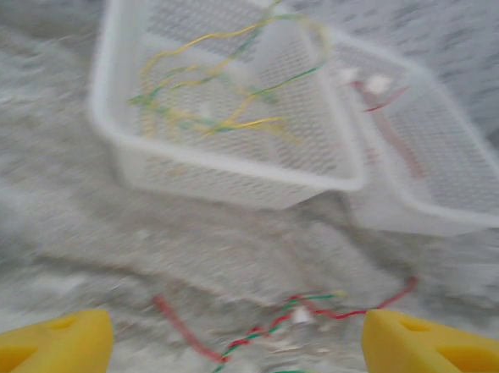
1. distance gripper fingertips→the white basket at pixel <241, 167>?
0.184 m, roughly.
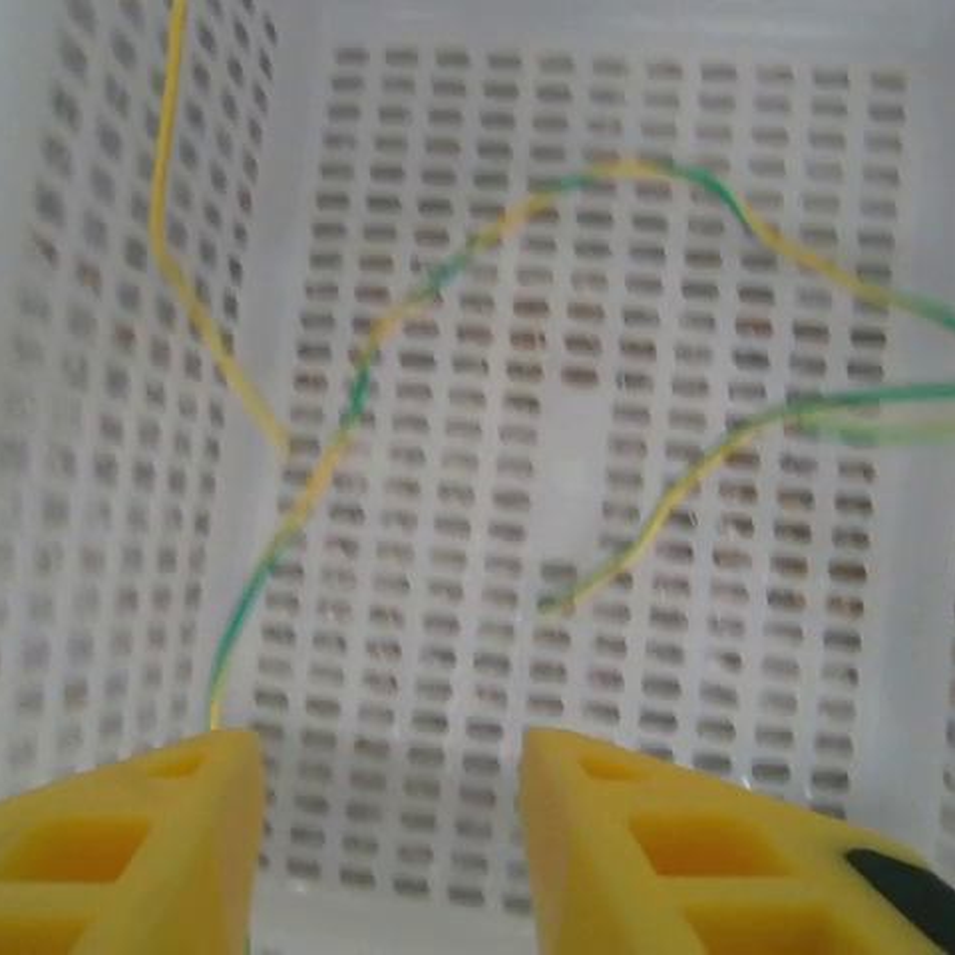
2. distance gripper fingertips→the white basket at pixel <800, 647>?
0.169 m, roughly.
